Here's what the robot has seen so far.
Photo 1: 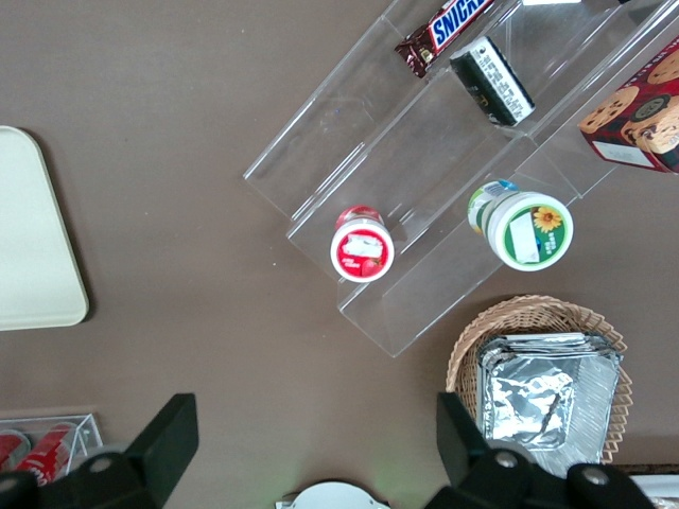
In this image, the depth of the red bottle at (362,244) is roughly 35.0 cm.
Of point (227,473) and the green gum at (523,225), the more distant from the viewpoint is point (227,473).
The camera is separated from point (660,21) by 31.8 cm.
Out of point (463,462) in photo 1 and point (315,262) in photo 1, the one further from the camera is point (315,262) in photo 1.
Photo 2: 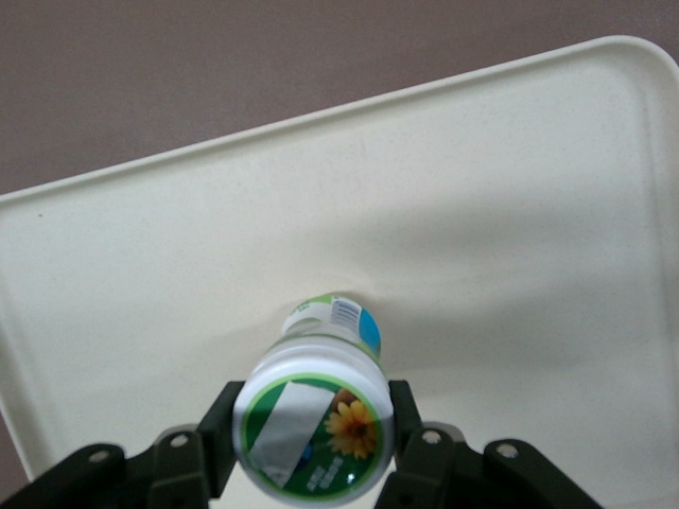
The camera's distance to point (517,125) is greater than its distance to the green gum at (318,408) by 7.5 cm.
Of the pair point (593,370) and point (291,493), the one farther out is point (593,370).
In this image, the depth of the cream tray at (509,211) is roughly 21.0 cm.
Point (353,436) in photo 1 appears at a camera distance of 62.9 cm.
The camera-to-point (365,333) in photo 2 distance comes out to 18.8 cm.
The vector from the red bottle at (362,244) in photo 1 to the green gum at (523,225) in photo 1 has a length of 12.9 cm.
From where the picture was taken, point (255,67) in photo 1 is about 46.4 cm away.
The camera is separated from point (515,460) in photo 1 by 9.4 cm.
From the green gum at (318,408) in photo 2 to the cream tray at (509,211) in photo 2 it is 14.3 cm.
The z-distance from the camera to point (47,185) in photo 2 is 21.8 cm.
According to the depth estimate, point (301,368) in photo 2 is 12.7 cm from the camera.
